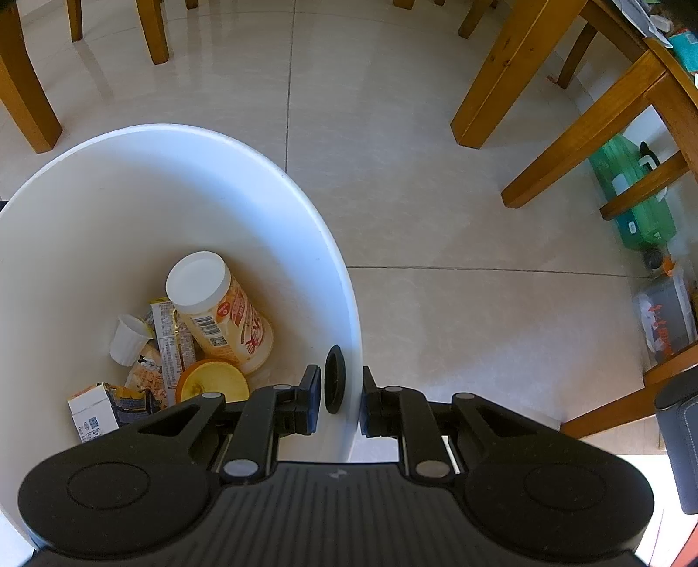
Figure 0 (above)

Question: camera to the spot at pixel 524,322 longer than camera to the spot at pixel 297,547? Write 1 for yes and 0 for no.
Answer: 1

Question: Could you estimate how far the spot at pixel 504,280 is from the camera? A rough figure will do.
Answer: Its depth is about 0.46 meters.

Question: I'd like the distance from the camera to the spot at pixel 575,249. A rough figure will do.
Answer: Roughly 0.53 meters from the viewpoint.

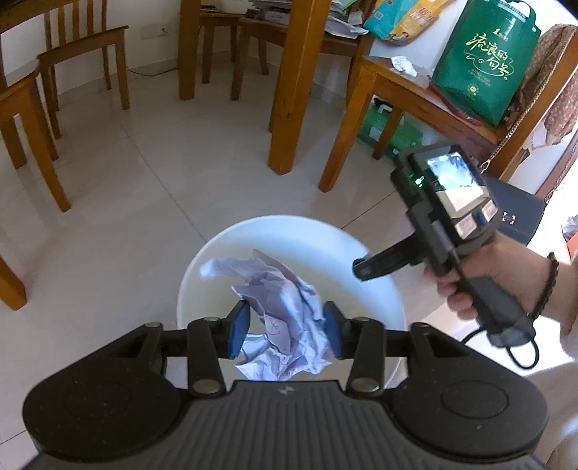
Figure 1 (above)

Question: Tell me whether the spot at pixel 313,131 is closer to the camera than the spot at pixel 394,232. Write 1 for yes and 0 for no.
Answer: 0

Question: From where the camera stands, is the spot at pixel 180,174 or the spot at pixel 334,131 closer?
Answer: The spot at pixel 180,174, it seems.

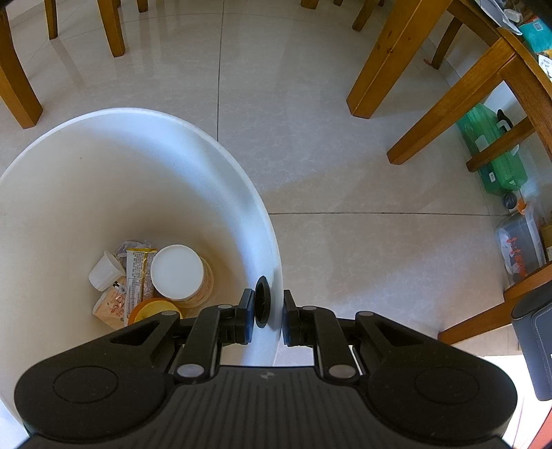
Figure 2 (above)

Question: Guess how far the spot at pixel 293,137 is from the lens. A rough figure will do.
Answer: Roughly 0.39 meters.

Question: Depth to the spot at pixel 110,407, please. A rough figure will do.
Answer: Estimated at 0.04 meters.

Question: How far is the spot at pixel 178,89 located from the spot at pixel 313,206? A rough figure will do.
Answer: Best guess: 0.31 meters.

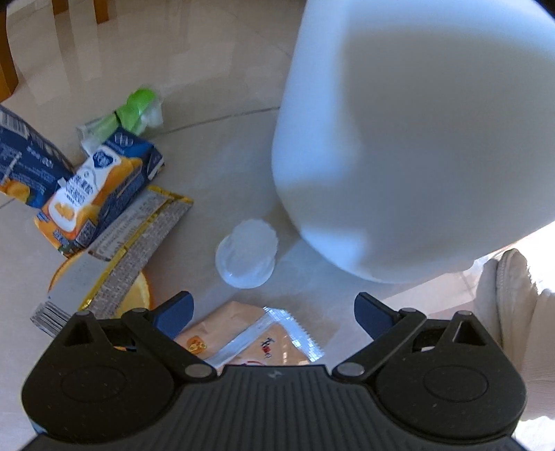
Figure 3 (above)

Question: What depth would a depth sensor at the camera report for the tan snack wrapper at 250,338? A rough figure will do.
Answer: 0.16 meters from the camera.

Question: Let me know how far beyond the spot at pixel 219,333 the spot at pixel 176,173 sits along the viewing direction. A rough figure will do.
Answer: 0.05 meters.

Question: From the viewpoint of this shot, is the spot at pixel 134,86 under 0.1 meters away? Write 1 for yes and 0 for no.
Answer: 0

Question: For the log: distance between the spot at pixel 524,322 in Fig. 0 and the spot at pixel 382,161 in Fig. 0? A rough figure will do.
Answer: They're about 0.33 meters apart.

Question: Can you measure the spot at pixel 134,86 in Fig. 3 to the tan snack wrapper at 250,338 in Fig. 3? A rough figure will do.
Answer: ~0.30 meters

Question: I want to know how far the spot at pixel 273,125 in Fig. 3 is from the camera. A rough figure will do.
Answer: Roughly 0.26 meters.

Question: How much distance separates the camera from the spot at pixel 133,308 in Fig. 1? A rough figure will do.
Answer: Approximately 0.45 meters.

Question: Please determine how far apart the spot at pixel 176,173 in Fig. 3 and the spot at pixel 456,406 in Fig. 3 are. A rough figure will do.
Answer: approx 0.23 meters

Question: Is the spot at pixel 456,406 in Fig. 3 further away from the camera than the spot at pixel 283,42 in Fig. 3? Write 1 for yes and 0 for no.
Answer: 0

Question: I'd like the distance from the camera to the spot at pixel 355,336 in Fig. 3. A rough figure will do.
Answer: That's 0.18 meters.

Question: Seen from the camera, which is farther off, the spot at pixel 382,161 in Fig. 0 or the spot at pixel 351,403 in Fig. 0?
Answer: The spot at pixel 382,161 in Fig. 0 lies farther out.

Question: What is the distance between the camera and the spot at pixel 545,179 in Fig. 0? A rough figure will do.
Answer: About 0.45 meters.

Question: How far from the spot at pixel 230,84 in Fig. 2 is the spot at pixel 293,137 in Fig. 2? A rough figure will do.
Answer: Roughly 0.16 meters.

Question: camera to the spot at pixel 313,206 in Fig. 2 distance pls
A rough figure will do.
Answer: It's 0.37 meters away.

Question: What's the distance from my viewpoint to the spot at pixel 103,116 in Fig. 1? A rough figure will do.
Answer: 0.85 meters from the camera.

